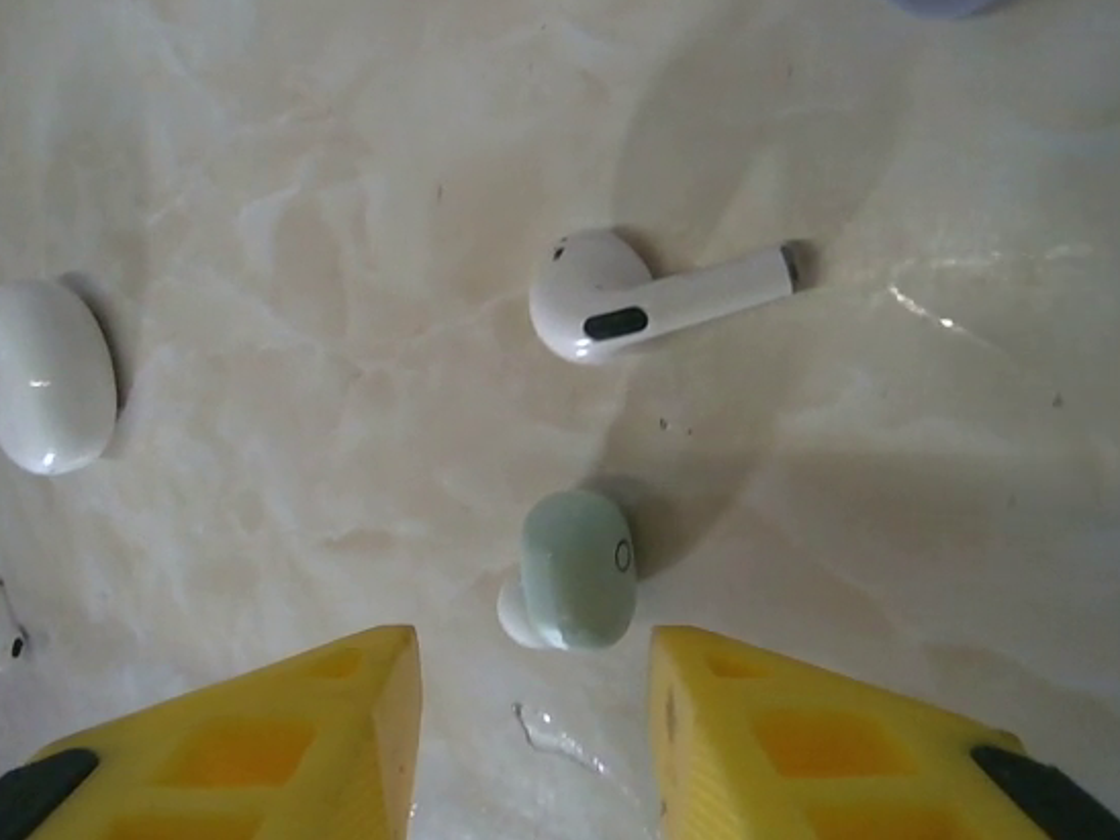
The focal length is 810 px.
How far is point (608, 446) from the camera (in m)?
0.111
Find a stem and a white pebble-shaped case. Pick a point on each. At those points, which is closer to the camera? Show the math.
Stem: at (650, 293), depth ≈ 9.0 cm
White pebble-shaped case: at (41, 375), depth ≈ 18.5 cm
Compare the depths: 9.0 < 18.5
Closer: stem
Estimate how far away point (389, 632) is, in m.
0.087
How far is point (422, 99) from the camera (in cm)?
12.1
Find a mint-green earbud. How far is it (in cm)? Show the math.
Pixel: (571, 569)
Opposite edges: (567, 493), (567, 648)
Span in pixels = 648 - 493 = 155 px
Real span ≈ 2.0 cm
Depth = focal length · real span / span in pixels = 810 · 2.0 / 155 = 10.5 cm
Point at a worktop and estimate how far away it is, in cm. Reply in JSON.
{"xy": [285, 109], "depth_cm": 14.2}
